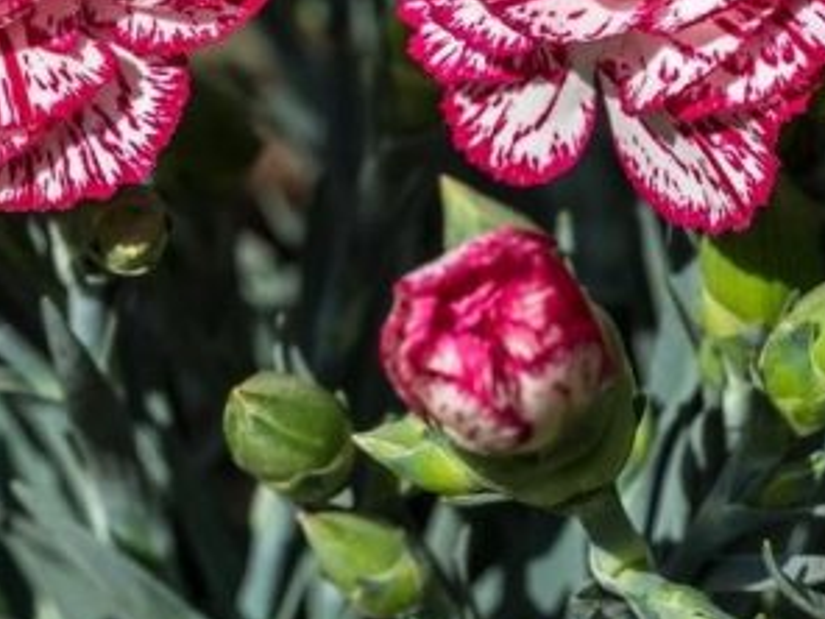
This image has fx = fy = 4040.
- Checking: how far is the green stem at (614, 542) from my camera right now? Report lengths in centimetres. No need to be exact. Just the number.
= 30
- Tell me the width of the flower bud at (514, 366) in the real world. Report lengths in centimetres. No need to be exact. Just the number.
= 2
- Can you tell how far the flower bud at (514, 366) is from the camera? Report lengths in centimetres. No need to be exact. Just the number.
= 27
